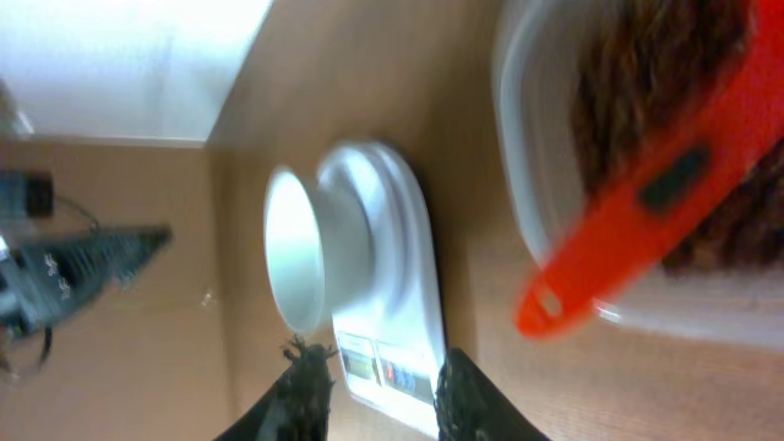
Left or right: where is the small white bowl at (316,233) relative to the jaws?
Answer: left
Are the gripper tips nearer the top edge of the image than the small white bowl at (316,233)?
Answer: no
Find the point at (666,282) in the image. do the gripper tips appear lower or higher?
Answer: lower
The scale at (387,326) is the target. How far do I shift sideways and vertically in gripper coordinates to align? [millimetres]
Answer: 2 mm to the left; 133 mm down
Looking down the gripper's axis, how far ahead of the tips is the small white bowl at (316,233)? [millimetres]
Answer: 156 mm
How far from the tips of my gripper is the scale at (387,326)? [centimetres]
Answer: 22.1 cm
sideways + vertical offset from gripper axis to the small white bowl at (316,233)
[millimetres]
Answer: 47 mm to the left; 43 mm down
